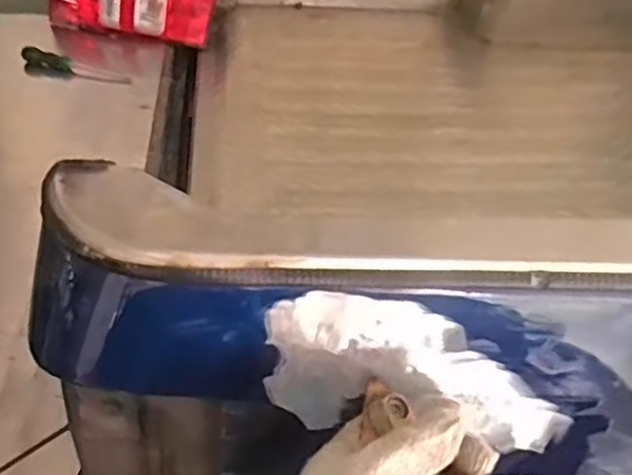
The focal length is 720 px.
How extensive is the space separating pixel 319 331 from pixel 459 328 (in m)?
0.08

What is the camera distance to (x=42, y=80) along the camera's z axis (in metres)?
1.52

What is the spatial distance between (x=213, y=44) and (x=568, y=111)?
0.79 metres

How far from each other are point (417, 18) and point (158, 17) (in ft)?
2.12

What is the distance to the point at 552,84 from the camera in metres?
1.68

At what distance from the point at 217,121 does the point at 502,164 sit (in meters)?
0.54

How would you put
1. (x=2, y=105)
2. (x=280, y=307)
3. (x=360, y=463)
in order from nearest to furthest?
(x=360, y=463) < (x=280, y=307) < (x=2, y=105)

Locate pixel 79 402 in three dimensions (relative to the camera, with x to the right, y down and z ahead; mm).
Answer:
(-201, 139, 585)

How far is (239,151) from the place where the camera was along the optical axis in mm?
1332

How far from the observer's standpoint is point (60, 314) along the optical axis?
41.8cm

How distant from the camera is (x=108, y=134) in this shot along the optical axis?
1420mm

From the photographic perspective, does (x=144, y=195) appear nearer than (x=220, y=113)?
Yes

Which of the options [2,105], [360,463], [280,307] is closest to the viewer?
[360,463]

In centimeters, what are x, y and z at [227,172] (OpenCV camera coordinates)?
(-15.7, -10.9, 123.8)

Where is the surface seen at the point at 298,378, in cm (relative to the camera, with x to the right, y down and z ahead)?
(-1.1, 8.1, 40.8)

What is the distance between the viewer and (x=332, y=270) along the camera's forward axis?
387mm

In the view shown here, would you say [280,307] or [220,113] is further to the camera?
[220,113]

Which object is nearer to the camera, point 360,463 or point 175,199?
point 360,463

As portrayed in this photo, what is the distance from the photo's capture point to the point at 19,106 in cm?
144.4

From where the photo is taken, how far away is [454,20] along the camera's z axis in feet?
6.13

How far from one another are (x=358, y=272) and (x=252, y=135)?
3.410ft

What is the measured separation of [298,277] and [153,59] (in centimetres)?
137.6

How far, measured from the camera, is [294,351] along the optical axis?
0.40 meters
